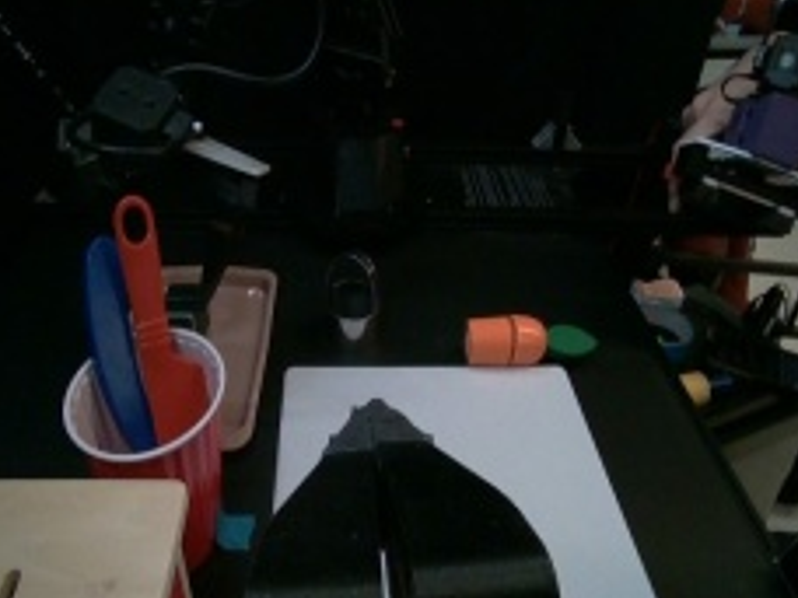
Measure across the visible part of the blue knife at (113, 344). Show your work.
Actual size ~ 2.2 cm
Endpoints: (93, 349), (130, 341)
Size in the image = sqrt((130 - 93)**2 + (349 - 341)**2) = 38 px
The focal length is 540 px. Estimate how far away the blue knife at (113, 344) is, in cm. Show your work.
Distance from the camera = focal length * actual size / size in the image = 540 * 2.2 / 38 = 31.3 cm
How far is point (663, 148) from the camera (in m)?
0.760
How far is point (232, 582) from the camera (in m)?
0.353
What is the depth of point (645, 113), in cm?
75.5
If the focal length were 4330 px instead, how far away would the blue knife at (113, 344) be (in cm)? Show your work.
Distance from the camera = focal length * actual size / size in the image = 4330 * 2.2 / 38 = 250.7 cm
